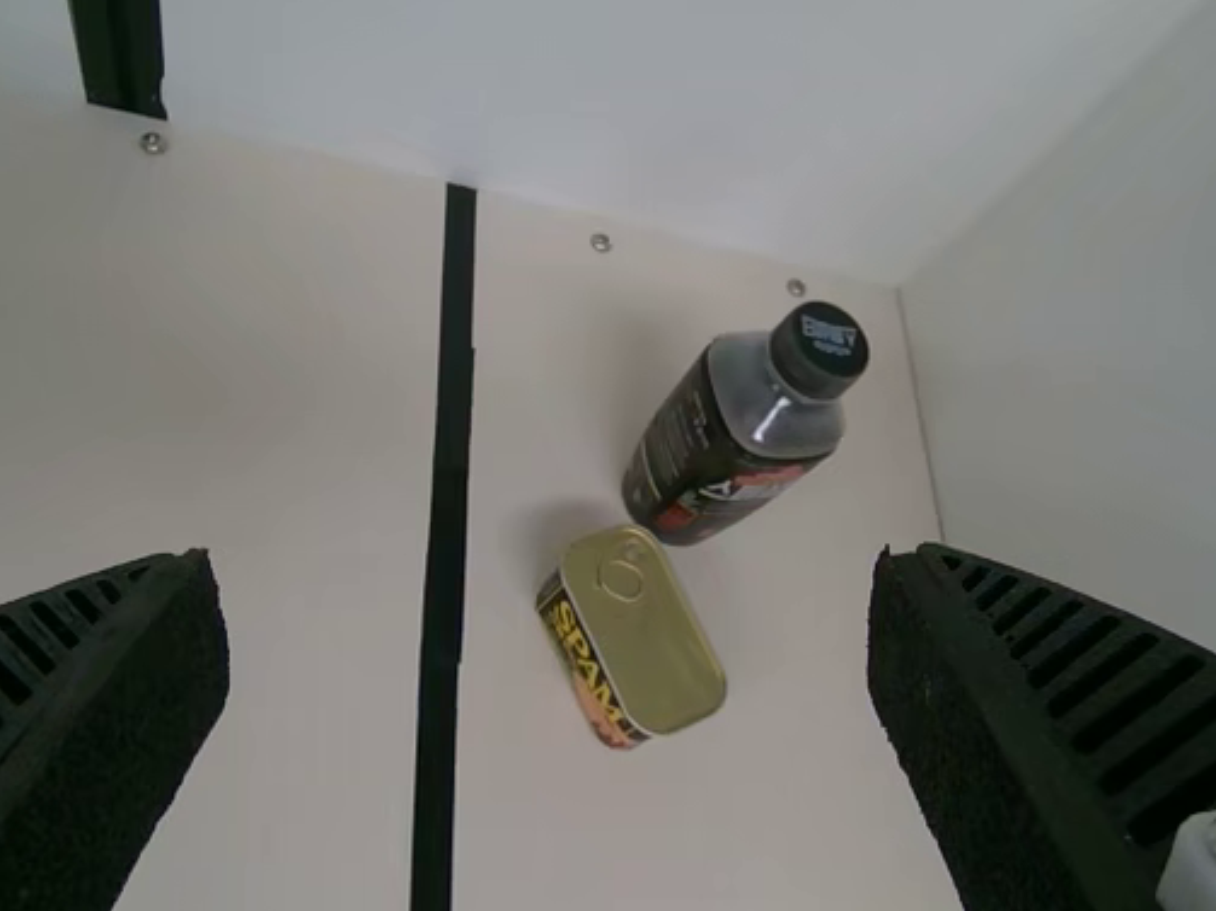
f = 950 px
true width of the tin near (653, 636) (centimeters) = 7
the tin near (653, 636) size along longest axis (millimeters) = 99
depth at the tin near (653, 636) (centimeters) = 44
